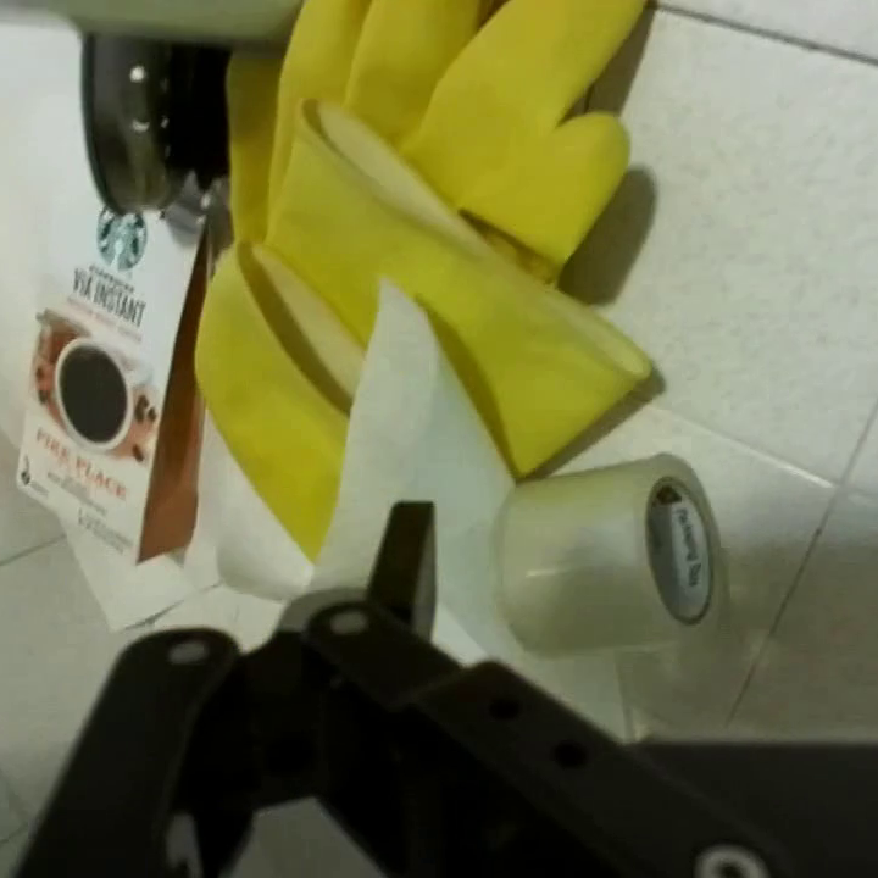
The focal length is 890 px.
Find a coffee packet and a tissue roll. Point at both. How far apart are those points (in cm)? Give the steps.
Coffee packet: at (93, 416), depth: about 39.1 cm
Tissue roll: at (574, 567), depth: about 24.7 cm
Gap in the image plane: about 20.4 cm
Depth gap = 39.1 - 24.7 = 14.4 cm
Distance = sqrt(gap in the image plane^2 + depth gap^2) = sqrt(20.4^2 + 14.4^2) = 25.0 cm
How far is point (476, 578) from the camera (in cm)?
25.7
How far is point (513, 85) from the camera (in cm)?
23.5
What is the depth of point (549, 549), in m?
0.25
